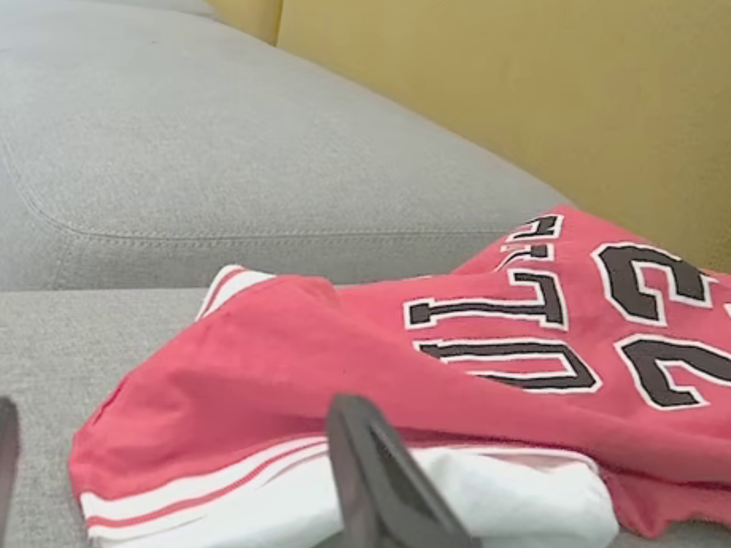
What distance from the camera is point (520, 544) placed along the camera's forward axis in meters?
0.23

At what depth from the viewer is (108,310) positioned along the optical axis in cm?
35.2

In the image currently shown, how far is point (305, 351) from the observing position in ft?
0.81

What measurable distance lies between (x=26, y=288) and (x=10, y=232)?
5.8 cm

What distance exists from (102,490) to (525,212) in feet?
1.92

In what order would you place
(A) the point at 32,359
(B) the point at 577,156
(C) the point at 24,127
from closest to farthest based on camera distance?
(A) the point at 32,359
(C) the point at 24,127
(B) the point at 577,156

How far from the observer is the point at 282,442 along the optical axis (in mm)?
235

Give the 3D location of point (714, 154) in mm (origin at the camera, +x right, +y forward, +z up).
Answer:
(292, 771, 99)

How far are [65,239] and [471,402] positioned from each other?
0.38 meters

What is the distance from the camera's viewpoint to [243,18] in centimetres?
174.6

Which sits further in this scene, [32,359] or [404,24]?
[404,24]

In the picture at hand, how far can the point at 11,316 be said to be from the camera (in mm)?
325

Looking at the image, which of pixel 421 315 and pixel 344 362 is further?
pixel 421 315

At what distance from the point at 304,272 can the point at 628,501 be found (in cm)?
37.8

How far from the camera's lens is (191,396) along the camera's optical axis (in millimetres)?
235

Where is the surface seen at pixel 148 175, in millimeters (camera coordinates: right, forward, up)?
(-168, 598, 79)

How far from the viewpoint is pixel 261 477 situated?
0.716ft
